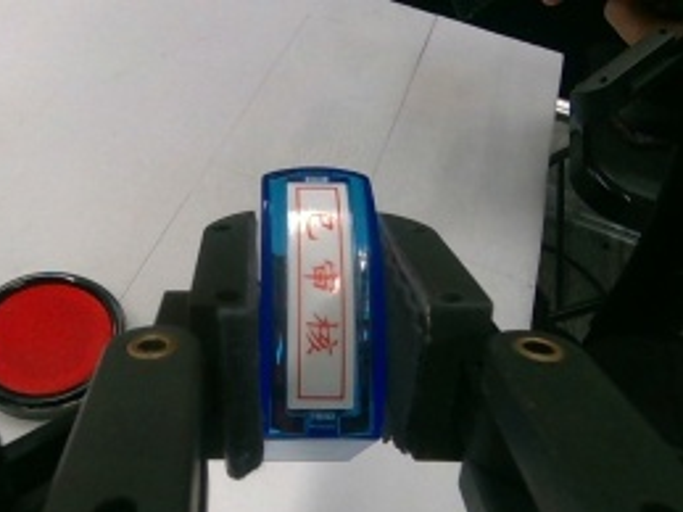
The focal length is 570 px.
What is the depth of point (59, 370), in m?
0.242
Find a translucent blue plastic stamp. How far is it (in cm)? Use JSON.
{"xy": [323, 325], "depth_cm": 10.1}
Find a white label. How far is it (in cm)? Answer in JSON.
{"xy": [317, 254], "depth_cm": 10.4}
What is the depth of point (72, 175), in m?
0.318
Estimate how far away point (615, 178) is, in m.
0.737
